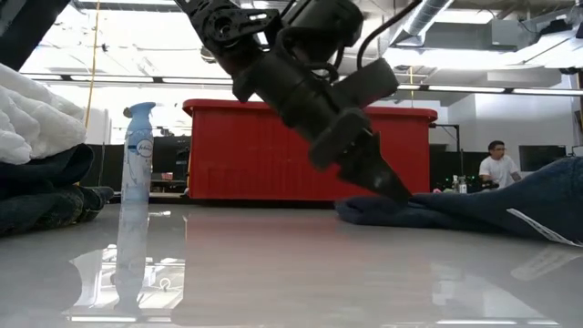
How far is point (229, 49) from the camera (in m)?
0.31
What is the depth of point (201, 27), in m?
0.31
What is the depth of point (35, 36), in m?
0.38
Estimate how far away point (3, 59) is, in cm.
36.8
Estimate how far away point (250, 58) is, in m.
0.34
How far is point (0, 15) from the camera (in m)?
0.35
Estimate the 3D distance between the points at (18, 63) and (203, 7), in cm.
27.2
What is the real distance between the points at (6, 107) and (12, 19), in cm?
11.0
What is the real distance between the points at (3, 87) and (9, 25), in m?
0.08
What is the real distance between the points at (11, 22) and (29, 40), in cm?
2.9
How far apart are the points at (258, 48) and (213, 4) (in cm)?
6.4
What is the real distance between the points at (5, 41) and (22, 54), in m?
0.02
